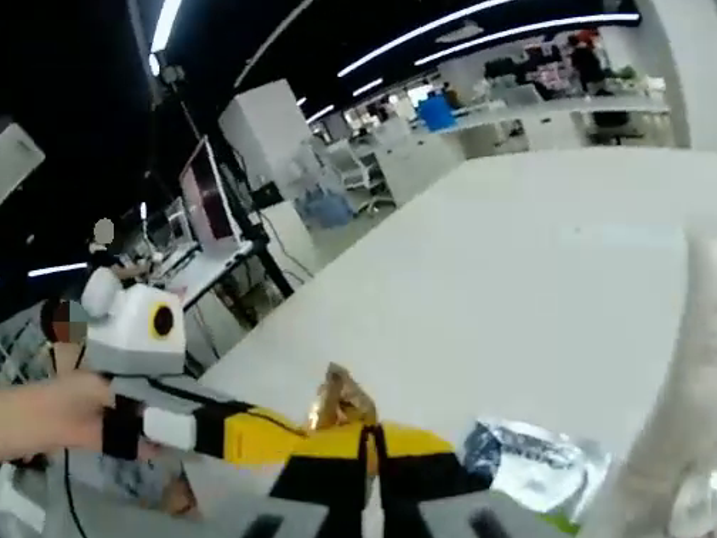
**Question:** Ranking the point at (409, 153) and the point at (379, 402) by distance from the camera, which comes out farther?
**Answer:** point at (409, 153)

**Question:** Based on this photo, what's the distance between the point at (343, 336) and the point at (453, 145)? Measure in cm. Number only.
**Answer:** 261.4

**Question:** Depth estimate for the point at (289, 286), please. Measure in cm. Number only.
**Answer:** 81.8

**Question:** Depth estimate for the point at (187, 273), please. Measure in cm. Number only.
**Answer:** 69.1

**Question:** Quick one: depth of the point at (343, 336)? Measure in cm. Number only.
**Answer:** 40.9

